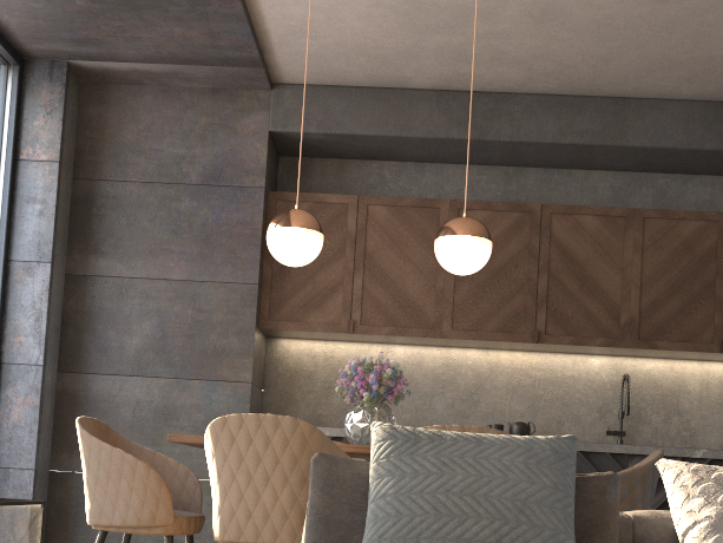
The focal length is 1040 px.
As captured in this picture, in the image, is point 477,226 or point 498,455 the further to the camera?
point 477,226

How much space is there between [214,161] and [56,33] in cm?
114

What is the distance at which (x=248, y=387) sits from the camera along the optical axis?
20.5 ft

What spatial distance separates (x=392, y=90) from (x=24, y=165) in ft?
7.35

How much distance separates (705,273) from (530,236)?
1.09 m

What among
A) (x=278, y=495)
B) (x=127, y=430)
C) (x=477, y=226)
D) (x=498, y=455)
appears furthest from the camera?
(x=127, y=430)

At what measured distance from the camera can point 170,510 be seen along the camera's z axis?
13.0ft

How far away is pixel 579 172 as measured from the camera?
6.93 meters

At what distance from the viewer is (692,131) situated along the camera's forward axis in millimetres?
6443

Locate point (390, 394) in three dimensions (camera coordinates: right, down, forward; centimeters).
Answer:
(12, 51, 429)

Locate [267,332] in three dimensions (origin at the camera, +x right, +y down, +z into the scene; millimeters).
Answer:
(-596, 383, 6583)

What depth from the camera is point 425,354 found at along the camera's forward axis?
6724 mm

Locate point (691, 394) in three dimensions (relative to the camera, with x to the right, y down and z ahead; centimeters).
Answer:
(210, 78, 659)

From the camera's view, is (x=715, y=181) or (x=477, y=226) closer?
(x=477, y=226)

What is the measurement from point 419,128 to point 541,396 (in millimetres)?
1841

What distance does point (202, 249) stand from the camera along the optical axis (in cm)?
643

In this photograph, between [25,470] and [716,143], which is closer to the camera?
[25,470]

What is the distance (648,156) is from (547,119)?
2.23ft

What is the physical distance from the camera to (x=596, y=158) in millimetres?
6708

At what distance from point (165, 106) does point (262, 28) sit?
104cm

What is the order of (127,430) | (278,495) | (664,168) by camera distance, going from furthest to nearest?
(664,168)
(127,430)
(278,495)

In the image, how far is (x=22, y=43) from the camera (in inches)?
242

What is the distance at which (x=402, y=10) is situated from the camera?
557 cm
